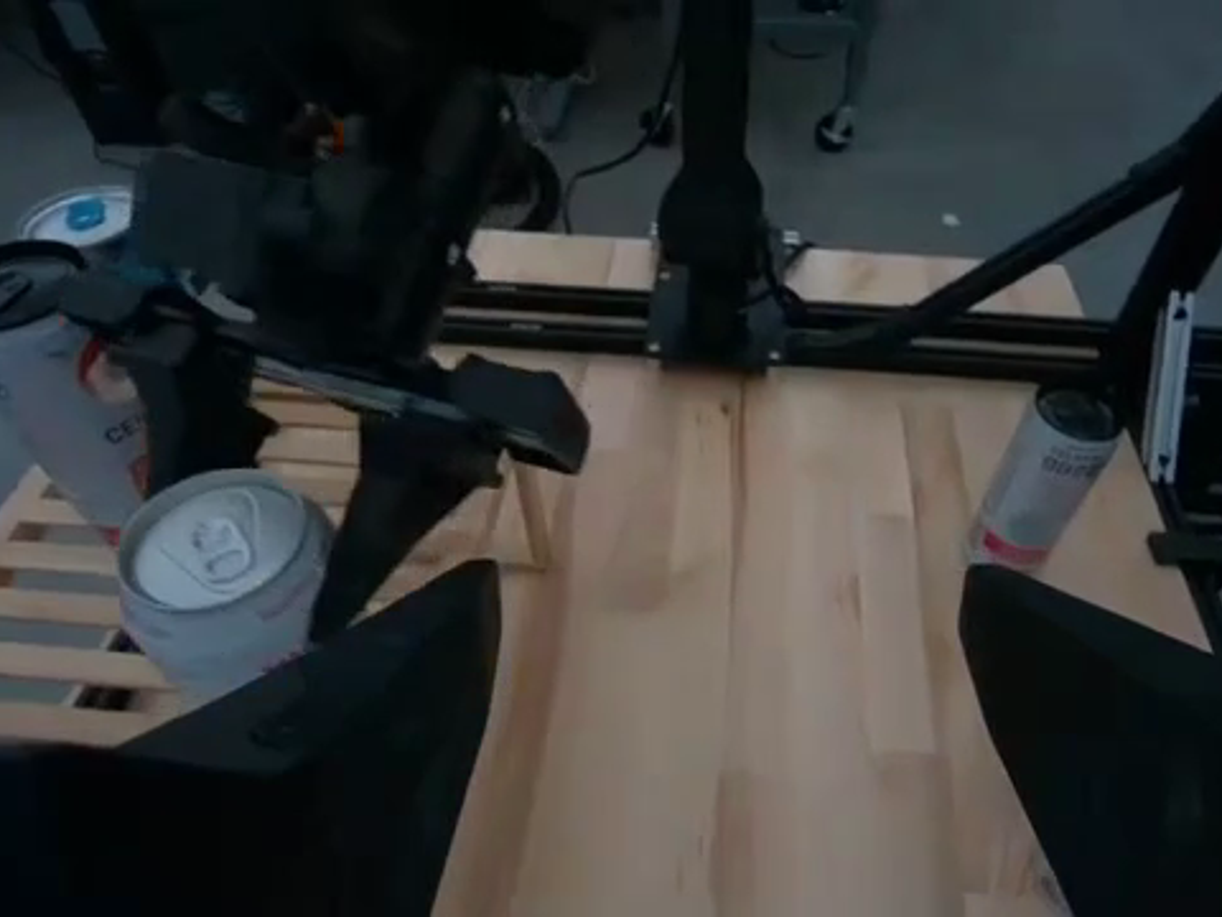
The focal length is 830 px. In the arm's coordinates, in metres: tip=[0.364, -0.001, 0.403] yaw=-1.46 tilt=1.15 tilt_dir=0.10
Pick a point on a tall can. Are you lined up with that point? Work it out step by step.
Tall can: pixel (1062, 447)
Spot straight below the gripper: below the picture
Error right in the picture ≈ 0.224 m
Error up in the picture ≈ 0.299 m
Picture right, in the arm's axes = (cos(yaw), sin(yaw)) = (cos(-1.46), sin(-1.46)) = (0.111, -0.994)
Picture up, in the arm's axes = (-sin(yaw), cos(yaw)) = (0.994, 0.111)
Move = error right * picture right + error up * picture up = 0.224 * (0.111, -0.994) + 0.299 * (0.994, 0.111) = (0.322, -0.189) m
Target = tip + move = (0.364, -0.001) + (0.322, -0.189) = (0.686, -0.190) m
Distance to move = sqrt(0.322^2 + (-0.189)^2) = 0.373 m
Lined up (within 0.02 m)? 0.373 >= 0.02, so no
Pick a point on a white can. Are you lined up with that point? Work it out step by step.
White can: pixel (225, 543)
Spot straight below the gripper: below the picture
Error right in the picture ≈ -0.147 m
Error up in the picture ≈ 0.097 m
Picture right, in the arm's axes = (cos(yaw), sin(yaw)) = (cos(-1.46), sin(-1.46)) = (0.111, -0.994)
Picture up, in the arm's axes = (-sin(yaw), cos(yaw)) = (0.994, 0.111)
Move = error right * picture right + error up * picture up = -0.147 * (0.111, -0.994) + 0.097 * (0.994, 0.111) = (0.080, 0.157) m
Target = tip + move = (0.364, -0.001) + (0.080, 0.157) = (0.444, 0.156) m
Distance to move = sqrt(0.080^2 + 0.157^2) = 0.176 m
Lined up (within 0.02 m)? 0.176 >= 0.02, so no
